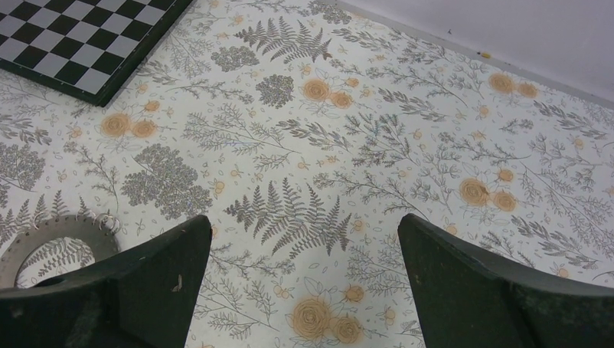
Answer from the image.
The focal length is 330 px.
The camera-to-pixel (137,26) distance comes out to 51.2cm.
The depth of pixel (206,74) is 50.2cm.
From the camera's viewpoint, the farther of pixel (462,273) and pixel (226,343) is pixel (226,343).
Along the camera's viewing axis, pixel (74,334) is 6.3cm out.
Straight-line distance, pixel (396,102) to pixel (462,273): 43.5cm.
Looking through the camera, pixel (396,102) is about 49.4cm away.
